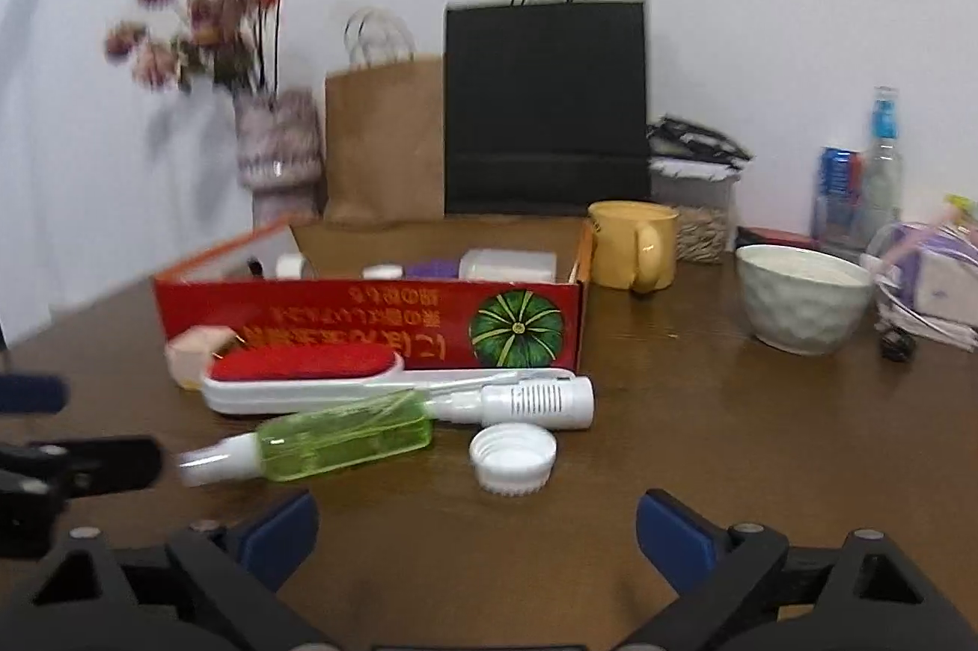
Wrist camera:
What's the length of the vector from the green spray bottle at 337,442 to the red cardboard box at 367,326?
11.2 cm.
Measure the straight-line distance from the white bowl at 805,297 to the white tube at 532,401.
23.1 cm.
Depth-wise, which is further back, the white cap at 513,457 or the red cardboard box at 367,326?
The red cardboard box.
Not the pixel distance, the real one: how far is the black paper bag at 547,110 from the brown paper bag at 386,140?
23.5 cm.
